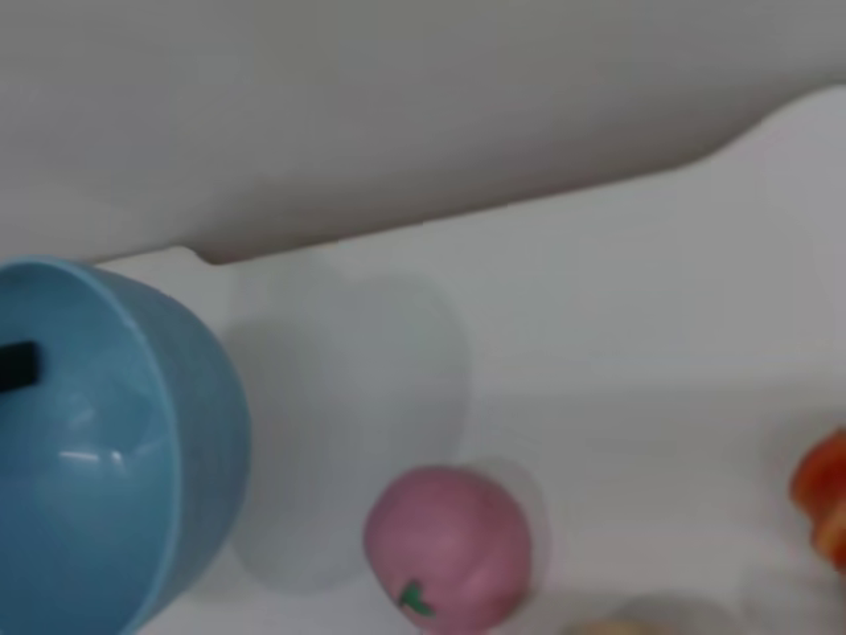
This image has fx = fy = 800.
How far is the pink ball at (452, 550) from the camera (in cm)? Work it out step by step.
Physical size ≈ 6.2 cm
Opposite edges: (366, 550), (530, 550)
Size in pixels = 530 - 366 = 164 px
Depth = focal length · physical size / size in pixels = 800 · 6.2 / 164 = 30.2 cm
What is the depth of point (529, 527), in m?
0.317
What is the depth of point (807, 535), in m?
0.262
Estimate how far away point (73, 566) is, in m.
0.338
